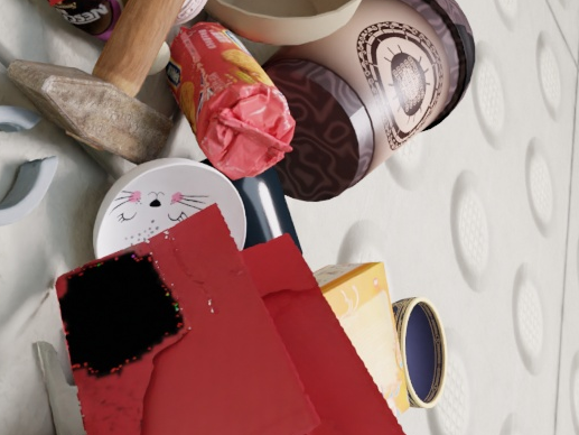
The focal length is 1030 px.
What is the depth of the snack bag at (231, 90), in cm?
81.2
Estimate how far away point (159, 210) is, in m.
0.735
